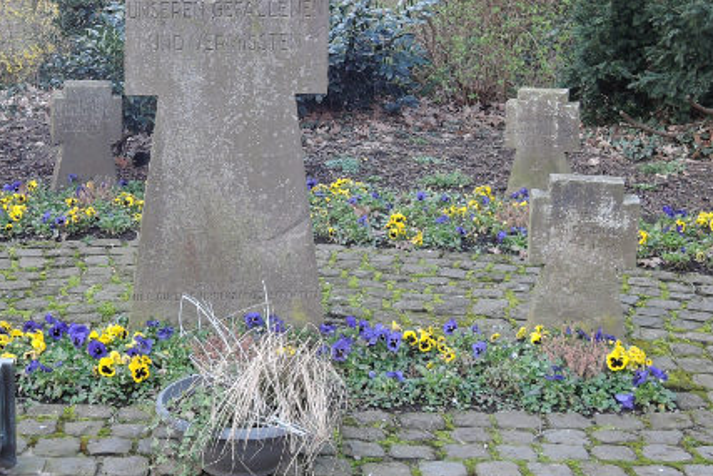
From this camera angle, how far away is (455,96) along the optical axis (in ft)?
43.7

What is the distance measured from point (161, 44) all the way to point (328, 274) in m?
2.15

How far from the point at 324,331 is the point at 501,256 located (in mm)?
2414

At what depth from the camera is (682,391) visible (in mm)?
5840

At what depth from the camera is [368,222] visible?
27.1 ft

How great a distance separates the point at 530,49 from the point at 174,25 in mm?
8255

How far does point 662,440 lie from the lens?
208 inches

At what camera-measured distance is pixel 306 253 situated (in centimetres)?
598

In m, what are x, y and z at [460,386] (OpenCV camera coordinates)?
(0.48, 0.71, 5.54)

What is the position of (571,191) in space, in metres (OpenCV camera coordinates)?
(1.06, -0.23, 5.88)

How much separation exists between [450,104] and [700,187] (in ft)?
12.5

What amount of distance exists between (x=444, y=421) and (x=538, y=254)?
45.6 inches

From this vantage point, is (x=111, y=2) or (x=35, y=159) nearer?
(x=35, y=159)

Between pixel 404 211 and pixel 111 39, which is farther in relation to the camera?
pixel 111 39

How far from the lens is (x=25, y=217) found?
8077 mm

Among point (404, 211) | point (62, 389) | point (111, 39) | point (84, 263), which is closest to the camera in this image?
point (62, 389)

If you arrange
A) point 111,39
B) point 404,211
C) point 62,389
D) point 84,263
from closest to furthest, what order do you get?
point 62,389 < point 84,263 < point 404,211 < point 111,39

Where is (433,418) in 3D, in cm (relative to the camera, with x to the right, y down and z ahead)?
(34, 83, 532)

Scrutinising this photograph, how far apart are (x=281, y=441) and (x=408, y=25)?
27.3ft

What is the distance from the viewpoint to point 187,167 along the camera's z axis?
19.1 feet

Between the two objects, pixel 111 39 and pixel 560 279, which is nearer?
pixel 560 279

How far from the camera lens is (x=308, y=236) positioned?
599 cm

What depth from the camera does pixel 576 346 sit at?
5848 millimetres
